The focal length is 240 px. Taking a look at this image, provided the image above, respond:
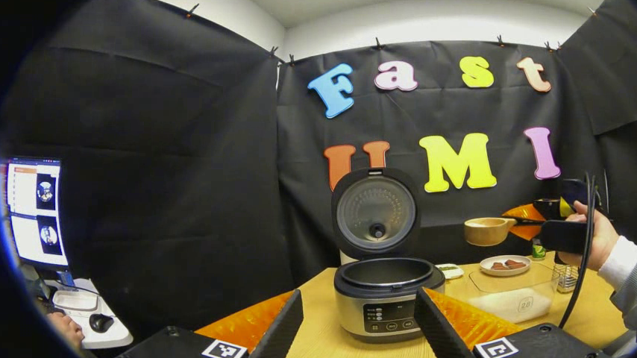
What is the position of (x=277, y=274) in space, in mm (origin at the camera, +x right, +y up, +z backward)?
(-221, -523, -1068)

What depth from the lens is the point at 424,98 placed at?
1.049m

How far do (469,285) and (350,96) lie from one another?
3.687 feet

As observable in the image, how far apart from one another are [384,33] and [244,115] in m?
1.609

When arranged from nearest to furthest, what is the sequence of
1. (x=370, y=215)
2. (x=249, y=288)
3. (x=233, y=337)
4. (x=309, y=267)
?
1. (x=233, y=337)
2. (x=370, y=215)
3. (x=249, y=288)
4. (x=309, y=267)

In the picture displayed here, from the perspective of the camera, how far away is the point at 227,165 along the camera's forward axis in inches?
39.59

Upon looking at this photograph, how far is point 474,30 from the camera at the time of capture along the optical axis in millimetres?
1040

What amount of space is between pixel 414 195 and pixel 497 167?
0.695 metres

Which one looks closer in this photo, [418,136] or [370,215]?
[370,215]

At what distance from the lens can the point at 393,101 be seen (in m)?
1.107

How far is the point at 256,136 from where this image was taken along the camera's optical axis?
1147mm

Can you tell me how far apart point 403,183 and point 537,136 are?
36.15 inches

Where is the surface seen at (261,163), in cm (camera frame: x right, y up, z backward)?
(-28.2, 8.5, -114.3)

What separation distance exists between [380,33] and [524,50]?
1.290 metres

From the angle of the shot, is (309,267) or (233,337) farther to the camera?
(309,267)

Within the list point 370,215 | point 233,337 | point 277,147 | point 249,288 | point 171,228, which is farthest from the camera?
point 277,147

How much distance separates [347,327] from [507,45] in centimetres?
178.8

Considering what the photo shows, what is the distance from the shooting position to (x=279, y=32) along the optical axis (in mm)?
2160

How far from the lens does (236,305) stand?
86.5 centimetres

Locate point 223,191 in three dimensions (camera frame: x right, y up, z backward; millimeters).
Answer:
(-415, -55, -971)

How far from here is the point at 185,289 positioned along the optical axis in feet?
2.406

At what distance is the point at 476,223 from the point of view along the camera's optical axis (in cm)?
32.3

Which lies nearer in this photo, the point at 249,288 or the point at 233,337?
the point at 233,337
